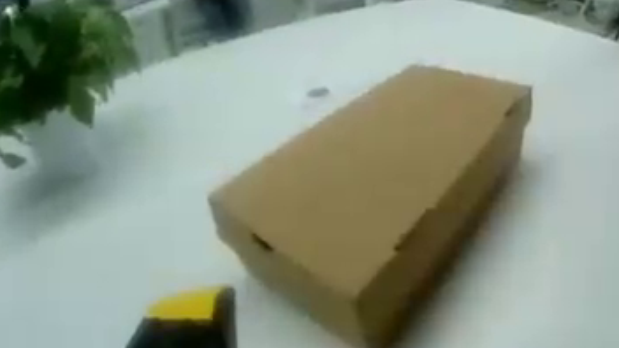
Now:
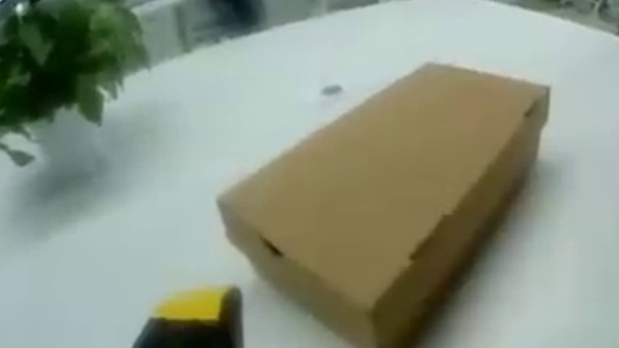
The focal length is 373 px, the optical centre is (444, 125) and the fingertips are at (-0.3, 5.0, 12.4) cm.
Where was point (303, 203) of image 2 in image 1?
[291, 198]
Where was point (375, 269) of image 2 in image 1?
[361, 259]
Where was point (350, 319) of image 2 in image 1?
[337, 310]
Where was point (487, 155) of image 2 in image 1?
[468, 154]
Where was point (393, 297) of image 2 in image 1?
[377, 287]
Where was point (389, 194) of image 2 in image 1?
[374, 189]
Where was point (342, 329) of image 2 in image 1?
[330, 324]
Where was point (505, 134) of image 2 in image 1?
[486, 133]
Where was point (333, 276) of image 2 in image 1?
[322, 270]
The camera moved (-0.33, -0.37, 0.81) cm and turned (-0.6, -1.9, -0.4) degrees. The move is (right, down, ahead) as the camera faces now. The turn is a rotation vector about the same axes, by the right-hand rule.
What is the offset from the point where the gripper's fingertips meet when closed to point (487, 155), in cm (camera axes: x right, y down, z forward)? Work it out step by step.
Match in image 1: (468, 154)
Lens distortion: small
With the camera's turn undone = (468, 154) rotated by (0.6, 1.9, 0.4) degrees = (480, 150)
Disparity in x = 480 - 487 = -7 px, too small to triangulate
Depth ≈ 28.4 cm
Right of the camera = (x - centre x) × depth / focal length = (487 - 444) × 28.4 / 373 = 3.3 cm
Down from the camera = (y - centre y) × depth / focal length = (155 - 125) × 28.4 / 373 = 2.3 cm
Offset = (right, down, depth) - fingertips = (3.3, 2.3, 28.4) - (-0.3, 5.0, 12.4) = (3.6, -2.7, 16.0) cm
Between the fingers? no
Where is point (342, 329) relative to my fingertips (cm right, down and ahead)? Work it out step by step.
Match in image 1: (330, 324)
Lens distortion: noticeable, but triangulation still works here
With the camera's turn undone = (330, 324) rotated by (0.6, 1.9, 0.4) degrees = (343, 316)
Disparity in y = 316 - 329 = -13 px
Pixels from centre = 316 - 125 = 191 px
Depth = (focal length × move down - pixels from centre × move ahead) / disparity = (373 × (-0.37) - 191 × 0.81) / (-13) = (-138.01 - 154.71) / (-13) = -292.72 / (-13) = 22.5 cm
Right of the camera ≈ -7.1 cm
Down from the camera ≈ 14.3 cm
Offset = (right, down, depth) - fingertips = (-7.1, 14.3, 22.5) - (-0.3, 5.0, 12.4) = (-6.8, 9.3, 10.1) cm
Between the fingers? no
